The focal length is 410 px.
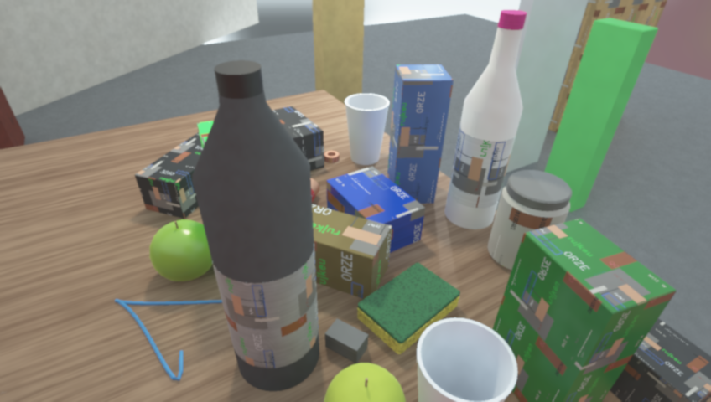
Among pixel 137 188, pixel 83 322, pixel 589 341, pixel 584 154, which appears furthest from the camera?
pixel 584 154

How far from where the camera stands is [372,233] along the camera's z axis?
50.9cm

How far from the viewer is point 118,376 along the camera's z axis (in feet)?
1.40

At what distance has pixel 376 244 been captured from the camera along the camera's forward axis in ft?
1.61

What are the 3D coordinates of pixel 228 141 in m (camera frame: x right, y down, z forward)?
(-0.085, -0.040, 0.277)

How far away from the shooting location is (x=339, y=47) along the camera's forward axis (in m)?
2.68

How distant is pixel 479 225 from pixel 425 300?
7.78 inches

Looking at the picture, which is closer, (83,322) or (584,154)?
(83,322)

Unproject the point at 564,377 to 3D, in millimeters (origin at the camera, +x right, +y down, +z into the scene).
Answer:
(174, 146, 343)

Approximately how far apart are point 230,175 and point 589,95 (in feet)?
6.51

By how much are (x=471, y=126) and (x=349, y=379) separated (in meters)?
0.36

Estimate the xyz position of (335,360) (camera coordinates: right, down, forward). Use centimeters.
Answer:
(-2.1, 17.2, 44.5)

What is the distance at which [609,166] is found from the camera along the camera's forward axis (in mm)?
2497

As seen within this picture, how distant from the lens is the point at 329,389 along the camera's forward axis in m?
0.36

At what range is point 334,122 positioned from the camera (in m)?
0.94

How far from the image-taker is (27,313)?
488 millimetres

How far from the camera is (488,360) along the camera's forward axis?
1.218 feet

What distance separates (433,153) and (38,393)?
553mm

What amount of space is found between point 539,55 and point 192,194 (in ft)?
6.35

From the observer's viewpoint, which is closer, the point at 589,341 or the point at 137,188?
the point at 589,341

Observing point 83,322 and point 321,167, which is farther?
point 321,167

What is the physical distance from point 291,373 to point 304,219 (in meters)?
0.18

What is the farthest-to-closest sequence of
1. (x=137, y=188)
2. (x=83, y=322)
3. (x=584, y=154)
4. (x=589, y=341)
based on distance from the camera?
(x=584, y=154)
(x=137, y=188)
(x=83, y=322)
(x=589, y=341)
